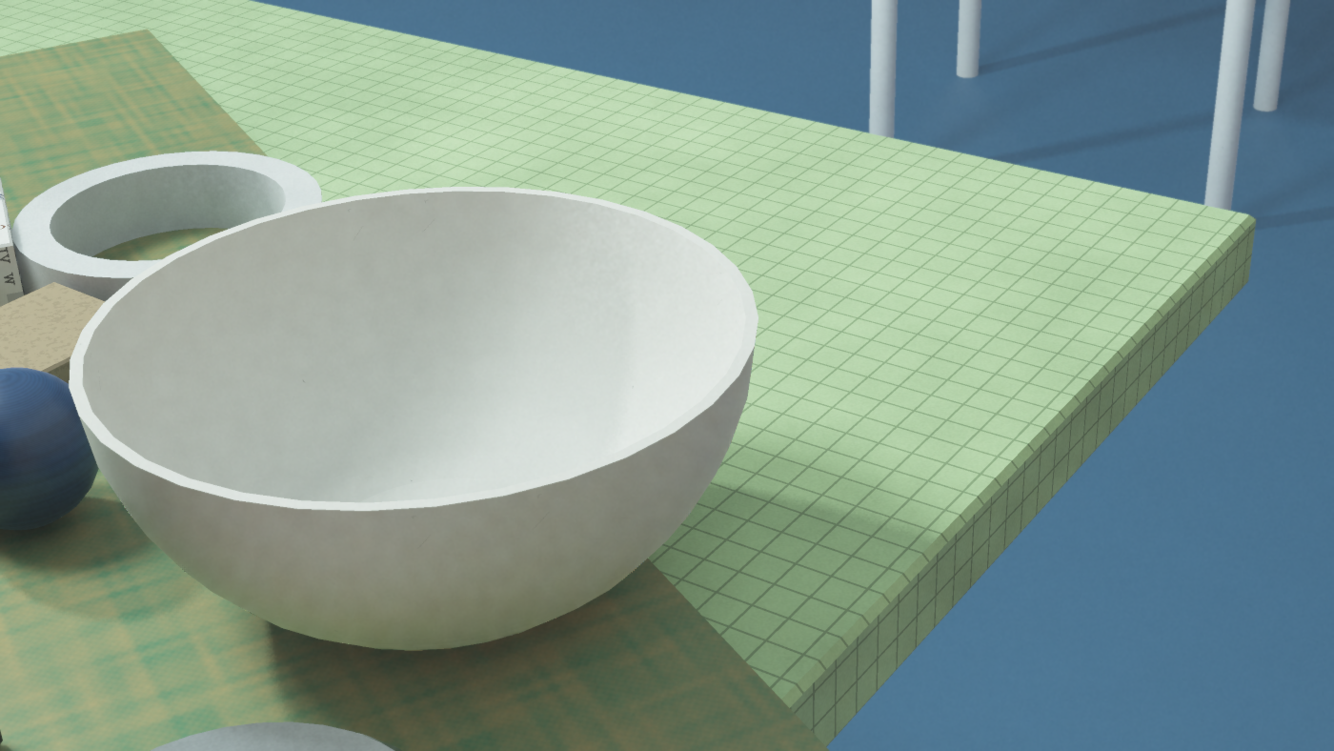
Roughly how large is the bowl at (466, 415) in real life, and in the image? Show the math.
Physical size ≈ 14.7 cm
Endpoints: (88, 441), (747, 397)
Size in the image = √((747 − 88)² + (441 − 397)²) = 660 px
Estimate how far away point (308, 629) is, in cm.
44.0
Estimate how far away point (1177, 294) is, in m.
0.626
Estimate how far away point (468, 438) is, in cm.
54.0
